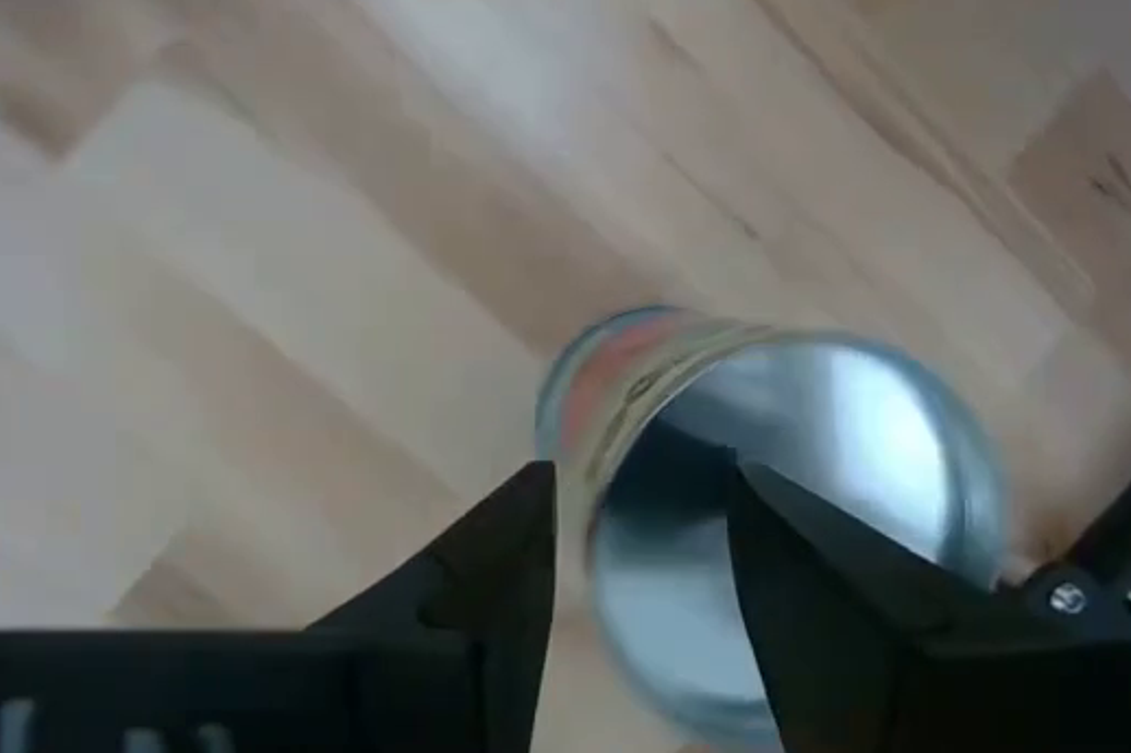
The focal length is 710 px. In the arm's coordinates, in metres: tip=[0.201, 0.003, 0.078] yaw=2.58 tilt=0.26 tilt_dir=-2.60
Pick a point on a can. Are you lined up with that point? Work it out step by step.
Can: pixel (854, 446)
Spot straight below the gripper: (642, 486)
Offset right in the image ≈ 0.037 m
Offset up in the image ≈ 0.005 m
Image right, in the arm's axes = (cos(yaw), sin(yaw)) = (cos(2.58), sin(2.58)) = (-0.846, 0.533)
Image up, in the arm's axes = (-sin(yaw), cos(yaw)) = (-0.533, -0.846)
Move = offset right × image right + offset up × image up = 0.037 × (-0.846, 0.533) + 0.005 × (-0.533, -0.846) = (-0.034, 0.015) m
Goal = tip + move = (0.201, 0.003) + (-0.034, 0.015) = (0.167, 0.018) m
Length of the move = √((-0.034)² + 0.015²) = 0.037 m
Lined up (within 0.02 m)? 0.037 ≥ 0.02, so no
